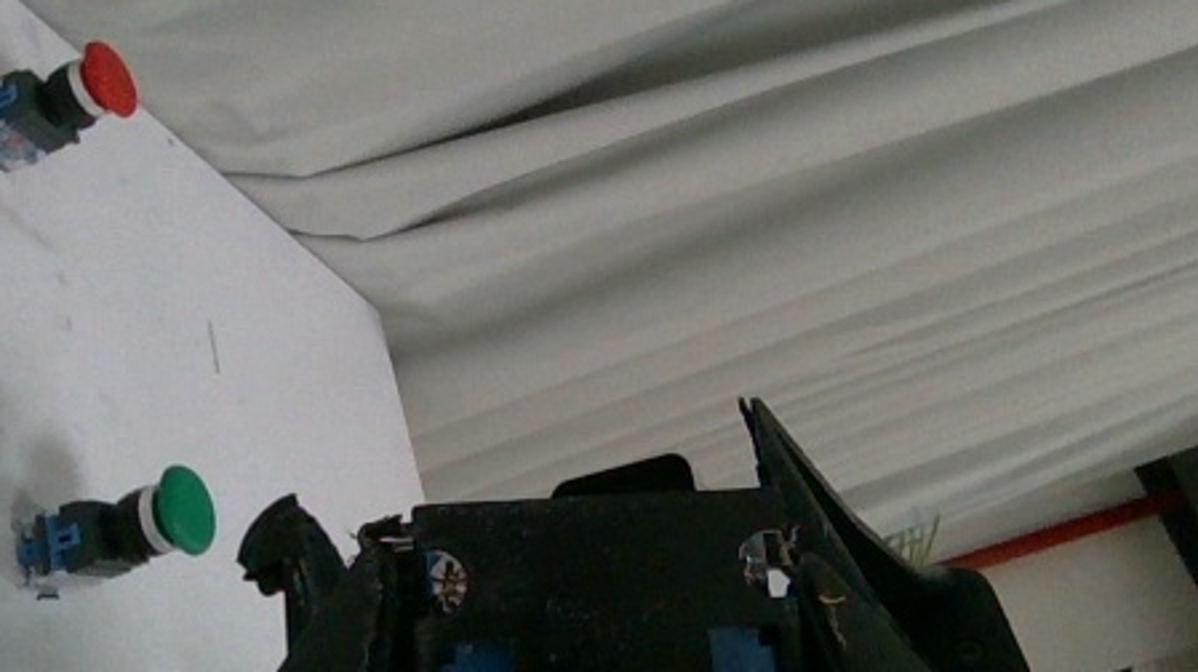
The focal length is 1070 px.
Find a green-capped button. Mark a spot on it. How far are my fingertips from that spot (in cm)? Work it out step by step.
Where the fingertips would meet: at (578, 547), depth ≈ 10.2 cm
Green-capped button: at (182, 508), depth ≈ 43.4 cm
Ahead = object depth - fingertip depth = 43.4 - 10.2 = 33.2 cm
Right of the fingertips ≈ -13.2 cm
Down from the fingertips ≈ 5.4 cm
Straight-line distance = √(ahead² + right² + down²) = √(33.2² + (-13.2)² + 5.4²) = 36.1 cm
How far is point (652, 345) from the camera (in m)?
1.12
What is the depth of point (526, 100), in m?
0.76
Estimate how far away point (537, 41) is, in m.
0.69
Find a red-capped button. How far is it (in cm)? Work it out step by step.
Location: (105, 76)
Edge pixels: (89, 43), (125, 115)
Apparent size = √((125 - 89)² + (115 - 43)²) = 80 px
Physical size ≈ 3.6 cm
Depth = focal length × physical size / apparent size = 1070 × 3.6 / 80 = 48.1 cm
